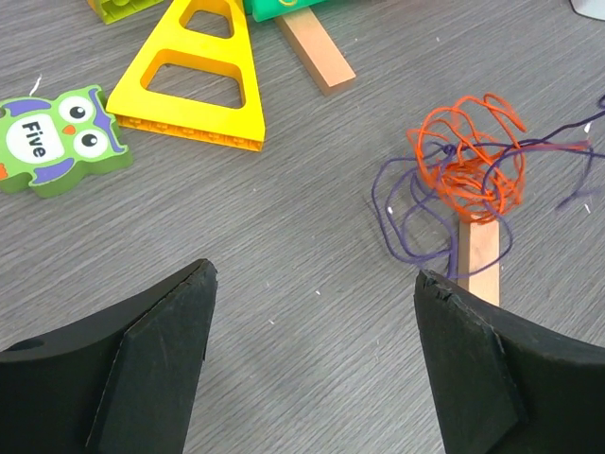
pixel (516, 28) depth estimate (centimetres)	38
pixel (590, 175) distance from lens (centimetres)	35
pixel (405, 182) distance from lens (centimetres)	30
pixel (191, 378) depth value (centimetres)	12
